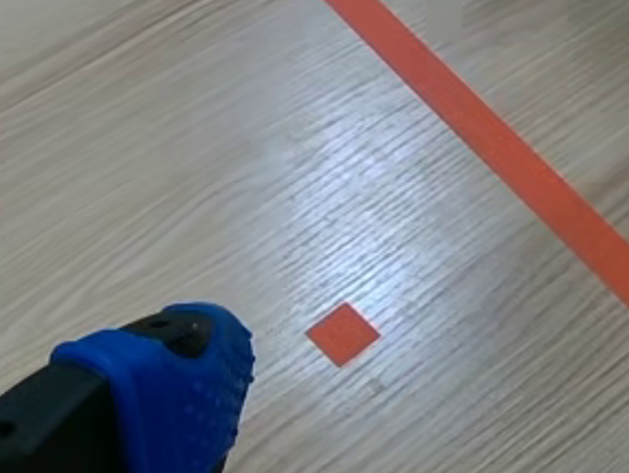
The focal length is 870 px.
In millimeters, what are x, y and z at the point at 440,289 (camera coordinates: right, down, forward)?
(48, 20, 323)

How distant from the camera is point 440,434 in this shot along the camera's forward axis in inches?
11.62

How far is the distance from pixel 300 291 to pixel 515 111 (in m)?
0.121

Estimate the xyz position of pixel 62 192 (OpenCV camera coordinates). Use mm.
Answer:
(-98, -17, 363)

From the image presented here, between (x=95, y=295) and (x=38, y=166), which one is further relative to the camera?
(x=38, y=166)

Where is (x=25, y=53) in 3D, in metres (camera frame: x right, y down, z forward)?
(-0.123, -0.078, 0.402)

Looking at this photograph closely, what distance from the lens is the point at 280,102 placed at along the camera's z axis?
1.234ft

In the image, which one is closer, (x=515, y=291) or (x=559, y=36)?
(x=515, y=291)

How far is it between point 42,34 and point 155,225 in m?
0.116

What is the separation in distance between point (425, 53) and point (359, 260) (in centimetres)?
10.6

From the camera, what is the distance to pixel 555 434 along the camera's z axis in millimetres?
290

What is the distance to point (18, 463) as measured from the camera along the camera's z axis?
3.24 inches

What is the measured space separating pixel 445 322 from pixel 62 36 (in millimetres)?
216

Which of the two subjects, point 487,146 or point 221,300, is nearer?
point 221,300

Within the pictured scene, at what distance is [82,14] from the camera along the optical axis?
1.349ft

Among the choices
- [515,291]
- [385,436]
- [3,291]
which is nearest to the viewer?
[385,436]

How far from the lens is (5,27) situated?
1.349ft

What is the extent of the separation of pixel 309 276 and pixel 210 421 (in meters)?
0.220

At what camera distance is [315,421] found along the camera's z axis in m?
0.303

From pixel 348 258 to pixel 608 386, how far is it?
0.356 ft

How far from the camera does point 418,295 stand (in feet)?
1.060

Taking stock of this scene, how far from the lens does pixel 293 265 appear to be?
336mm

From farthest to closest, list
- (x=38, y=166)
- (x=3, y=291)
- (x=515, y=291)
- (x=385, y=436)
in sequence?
(x=38, y=166) → (x=3, y=291) → (x=515, y=291) → (x=385, y=436)
